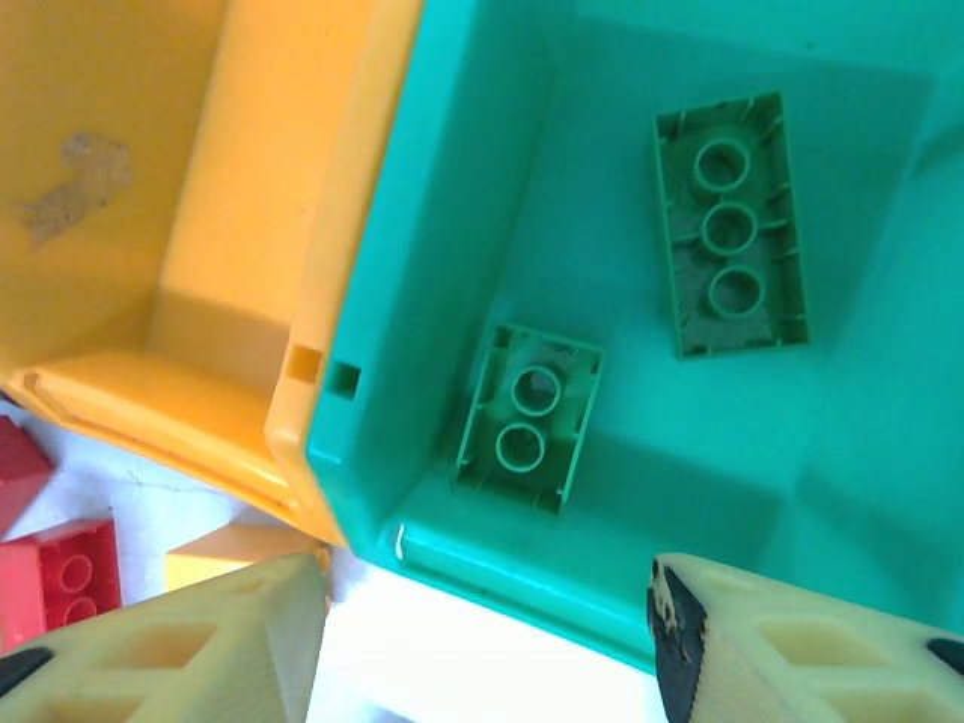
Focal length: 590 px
Relative to the orange bin at (x=192, y=143), the small green studded plastic brick at (x=536, y=384) is on the right in the image.
Vertical direction in the photo, the small green studded plastic brick at (x=536, y=384) to the orange bin at (x=192, y=143): up.
